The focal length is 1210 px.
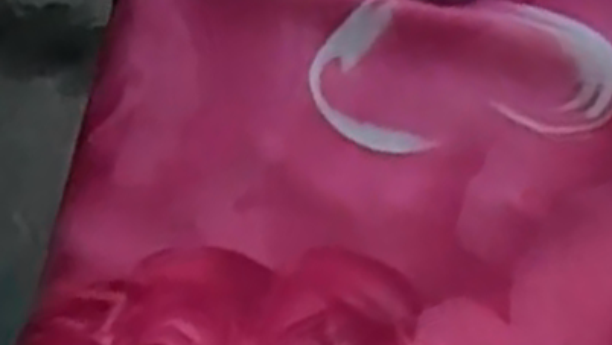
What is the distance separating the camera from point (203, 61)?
0.500 m

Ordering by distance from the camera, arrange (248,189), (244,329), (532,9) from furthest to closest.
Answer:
(532,9)
(248,189)
(244,329)

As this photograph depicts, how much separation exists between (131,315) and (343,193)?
91 mm

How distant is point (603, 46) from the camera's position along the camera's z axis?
0.506 metres

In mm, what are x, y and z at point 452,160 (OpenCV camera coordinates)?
(57, -5, 465)

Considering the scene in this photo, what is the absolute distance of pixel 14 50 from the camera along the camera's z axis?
1.323 metres

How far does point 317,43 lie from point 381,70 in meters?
0.031

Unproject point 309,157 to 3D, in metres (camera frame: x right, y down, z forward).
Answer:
(0.002, -0.006, 0.466)

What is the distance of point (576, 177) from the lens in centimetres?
45.2

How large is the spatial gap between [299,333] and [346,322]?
1.6cm

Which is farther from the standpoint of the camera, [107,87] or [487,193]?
[107,87]

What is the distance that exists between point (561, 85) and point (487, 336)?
0.425 feet

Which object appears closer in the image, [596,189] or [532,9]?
[596,189]

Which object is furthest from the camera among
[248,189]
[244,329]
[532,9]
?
[532,9]

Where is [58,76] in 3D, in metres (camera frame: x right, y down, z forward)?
(-0.267, -0.104, 1.313)

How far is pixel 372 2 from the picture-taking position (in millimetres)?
519

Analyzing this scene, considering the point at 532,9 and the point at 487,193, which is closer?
the point at 487,193

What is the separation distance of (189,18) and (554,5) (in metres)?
0.162

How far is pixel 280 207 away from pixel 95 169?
2.98 inches

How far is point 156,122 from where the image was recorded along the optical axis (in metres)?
0.479

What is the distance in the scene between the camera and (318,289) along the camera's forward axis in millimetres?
424

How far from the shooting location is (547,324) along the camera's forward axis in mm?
410

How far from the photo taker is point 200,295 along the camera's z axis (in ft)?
1.392
